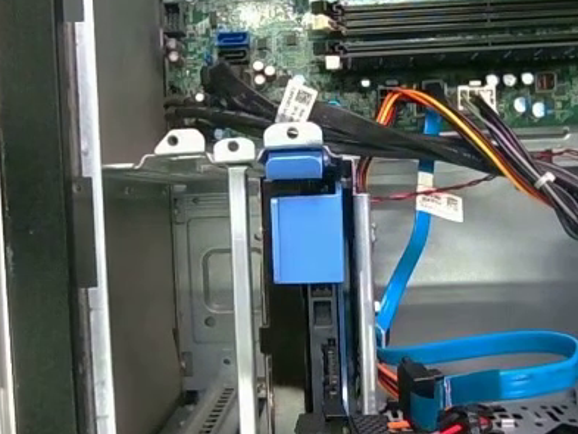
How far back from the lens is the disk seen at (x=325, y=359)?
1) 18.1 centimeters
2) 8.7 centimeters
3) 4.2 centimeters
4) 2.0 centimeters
1)
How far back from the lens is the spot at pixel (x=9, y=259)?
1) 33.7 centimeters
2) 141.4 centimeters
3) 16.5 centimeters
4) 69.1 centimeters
3)
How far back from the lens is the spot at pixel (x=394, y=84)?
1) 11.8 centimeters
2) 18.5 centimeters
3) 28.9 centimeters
3)
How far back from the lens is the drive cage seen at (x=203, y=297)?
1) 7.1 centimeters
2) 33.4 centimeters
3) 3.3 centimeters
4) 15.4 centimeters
2)
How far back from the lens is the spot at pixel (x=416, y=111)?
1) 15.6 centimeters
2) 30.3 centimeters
2)
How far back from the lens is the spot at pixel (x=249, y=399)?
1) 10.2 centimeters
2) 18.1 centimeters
2)
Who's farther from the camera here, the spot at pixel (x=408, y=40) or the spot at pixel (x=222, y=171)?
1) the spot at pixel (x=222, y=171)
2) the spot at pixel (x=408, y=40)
2)
